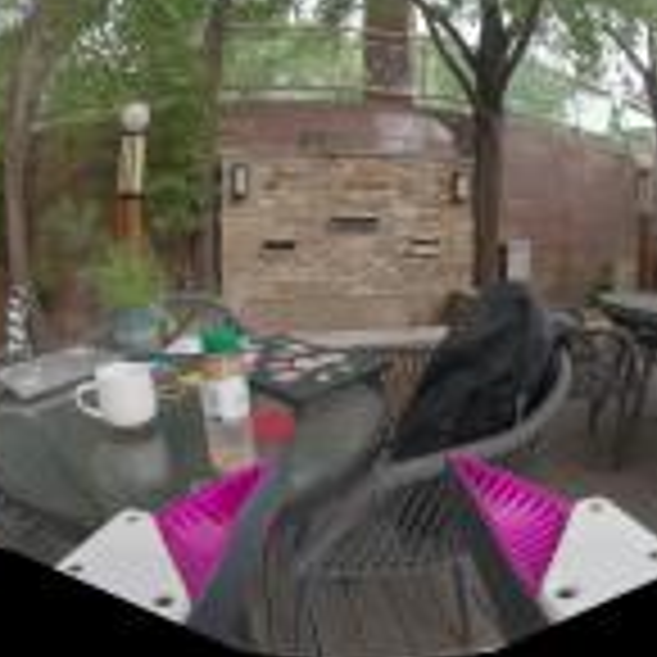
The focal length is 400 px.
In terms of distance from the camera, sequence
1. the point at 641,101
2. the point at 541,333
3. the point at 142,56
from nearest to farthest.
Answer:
the point at 541,333 → the point at 142,56 → the point at 641,101

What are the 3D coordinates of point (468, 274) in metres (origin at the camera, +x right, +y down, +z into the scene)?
(1.460, -0.562, 3.937)

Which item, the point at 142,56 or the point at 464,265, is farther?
the point at 464,265

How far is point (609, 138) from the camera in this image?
3.824 m

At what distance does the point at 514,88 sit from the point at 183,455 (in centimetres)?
474.3

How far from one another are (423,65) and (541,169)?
5.913ft

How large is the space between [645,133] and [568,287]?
285.2 cm

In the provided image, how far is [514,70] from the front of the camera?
121.81 inches

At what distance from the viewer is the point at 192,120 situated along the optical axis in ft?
9.056

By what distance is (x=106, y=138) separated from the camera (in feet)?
9.432

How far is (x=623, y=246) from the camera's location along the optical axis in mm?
4222

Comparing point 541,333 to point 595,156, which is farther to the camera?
point 595,156

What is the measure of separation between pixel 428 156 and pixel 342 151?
870 mm

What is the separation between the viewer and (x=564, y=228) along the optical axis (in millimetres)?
4043

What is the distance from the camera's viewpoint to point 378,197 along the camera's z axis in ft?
11.889

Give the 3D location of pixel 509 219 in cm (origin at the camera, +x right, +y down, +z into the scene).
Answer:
(197.2, -118.5, 391.3)

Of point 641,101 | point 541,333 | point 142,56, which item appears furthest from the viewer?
point 641,101

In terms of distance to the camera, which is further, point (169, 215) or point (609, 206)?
point (609, 206)

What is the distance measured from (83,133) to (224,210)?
165.3 centimetres

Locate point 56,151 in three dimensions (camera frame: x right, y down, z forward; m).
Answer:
(-2.667, -1.608, 2.808)

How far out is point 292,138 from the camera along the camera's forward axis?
3.393m

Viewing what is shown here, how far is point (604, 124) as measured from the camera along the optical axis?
3751mm

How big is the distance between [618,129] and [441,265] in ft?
11.263
